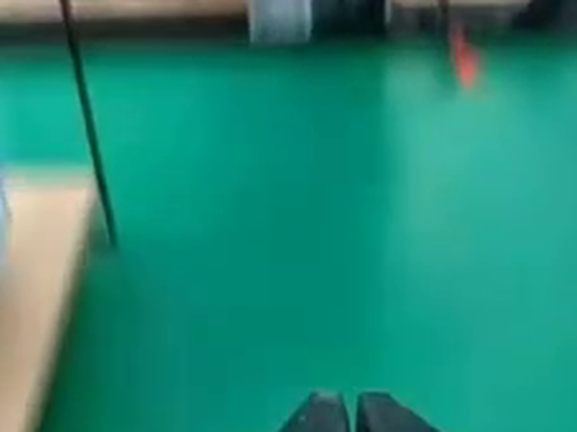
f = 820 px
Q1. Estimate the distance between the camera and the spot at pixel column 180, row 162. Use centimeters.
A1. 56.0 centimeters.

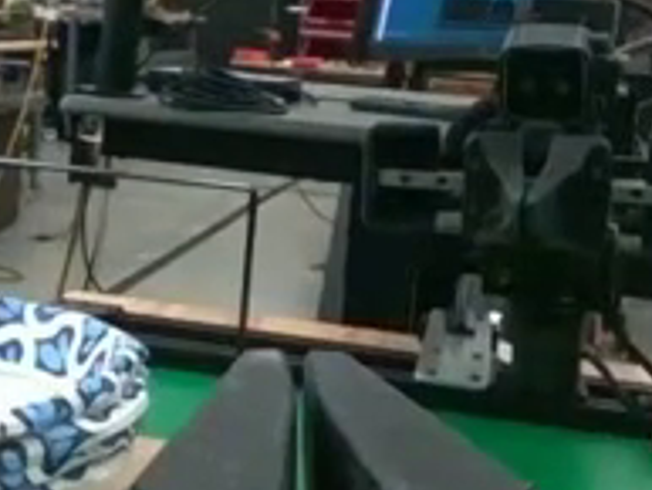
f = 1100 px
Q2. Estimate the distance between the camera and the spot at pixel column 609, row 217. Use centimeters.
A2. 60.6 centimeters.

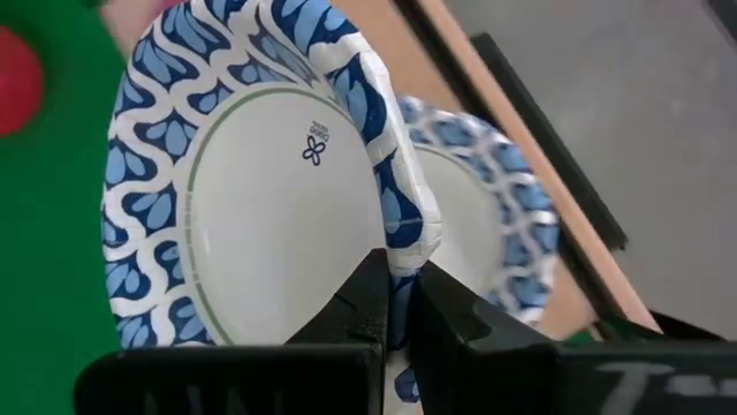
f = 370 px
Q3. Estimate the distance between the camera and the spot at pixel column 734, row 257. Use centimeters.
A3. 114.1 centimeters.

